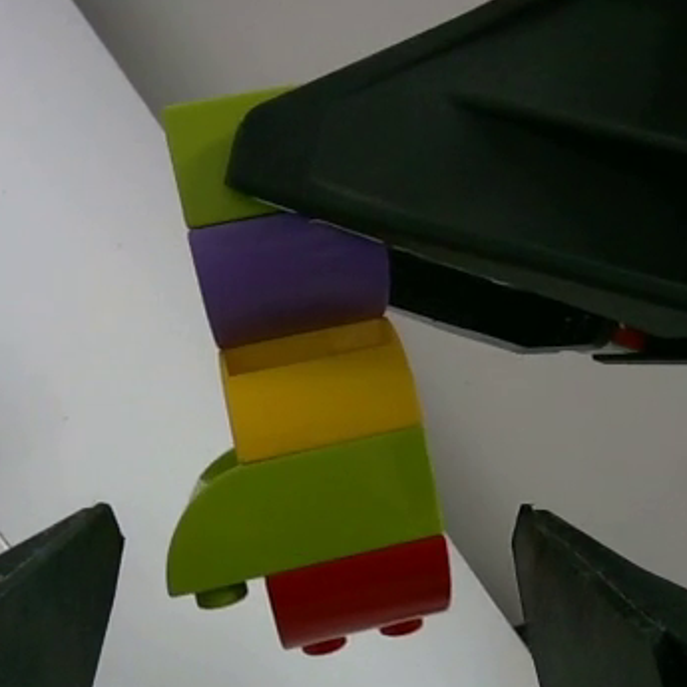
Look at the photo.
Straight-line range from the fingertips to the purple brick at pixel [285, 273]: 2 inches.
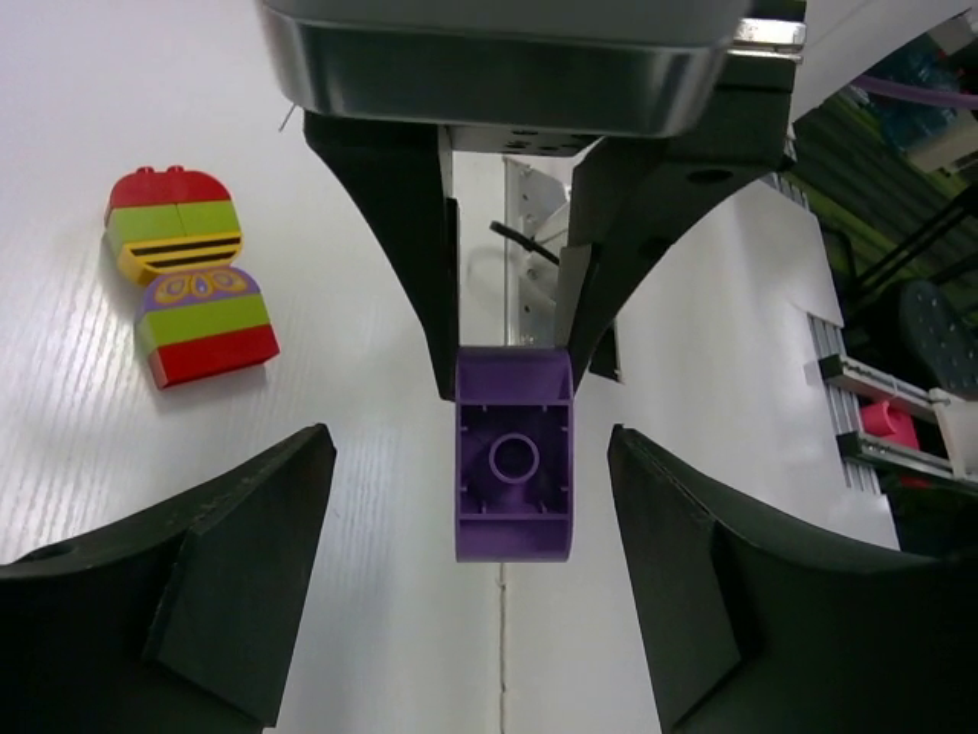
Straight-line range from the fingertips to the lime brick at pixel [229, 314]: 10 inches.
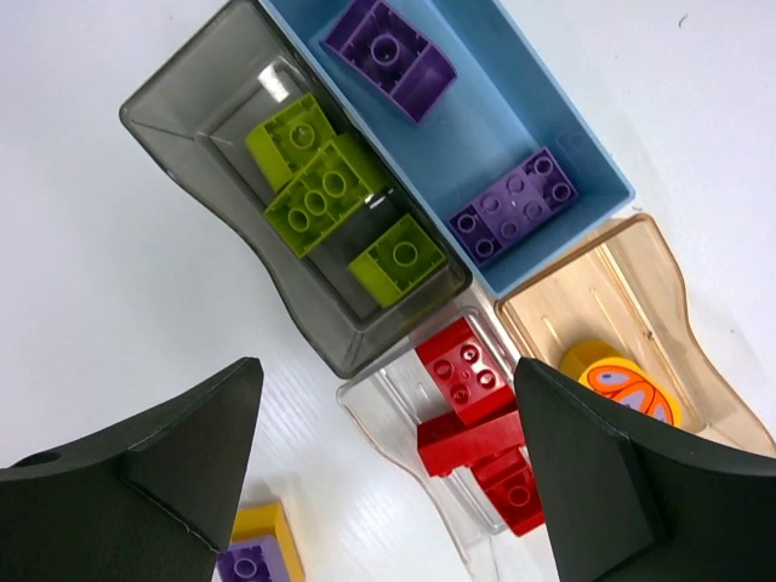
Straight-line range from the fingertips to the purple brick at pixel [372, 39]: 6 inches.
